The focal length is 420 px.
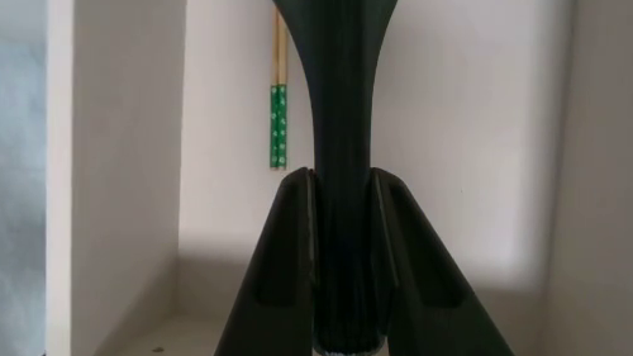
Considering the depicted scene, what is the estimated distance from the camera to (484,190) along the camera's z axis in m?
0.332

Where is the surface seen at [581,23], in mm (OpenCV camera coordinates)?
(192, -112, 303)

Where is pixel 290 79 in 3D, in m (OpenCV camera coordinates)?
(-0.022, -0.082, 0.347)

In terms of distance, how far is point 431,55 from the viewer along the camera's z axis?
322 millimetres

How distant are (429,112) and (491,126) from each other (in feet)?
0.164

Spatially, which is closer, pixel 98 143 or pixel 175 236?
pixel 98 143

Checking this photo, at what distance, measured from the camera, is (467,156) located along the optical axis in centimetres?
32.9

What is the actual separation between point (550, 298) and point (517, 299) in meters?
0.023

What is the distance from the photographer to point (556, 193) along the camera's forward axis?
32.3cm

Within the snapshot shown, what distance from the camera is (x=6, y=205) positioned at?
83.2 cm

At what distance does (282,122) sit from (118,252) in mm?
160

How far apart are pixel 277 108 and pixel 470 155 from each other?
0.160 m

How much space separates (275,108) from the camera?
0.347 m

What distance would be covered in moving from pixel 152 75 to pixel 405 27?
0.196 m

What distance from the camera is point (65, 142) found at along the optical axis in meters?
0.233

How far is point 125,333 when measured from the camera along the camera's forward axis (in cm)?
28.8

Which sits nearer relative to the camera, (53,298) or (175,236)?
(53,298)

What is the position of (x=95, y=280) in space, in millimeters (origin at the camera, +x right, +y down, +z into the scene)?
(-140, 65, 256)

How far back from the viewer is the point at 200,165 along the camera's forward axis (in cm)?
35.9

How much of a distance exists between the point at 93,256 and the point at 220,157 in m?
0.134
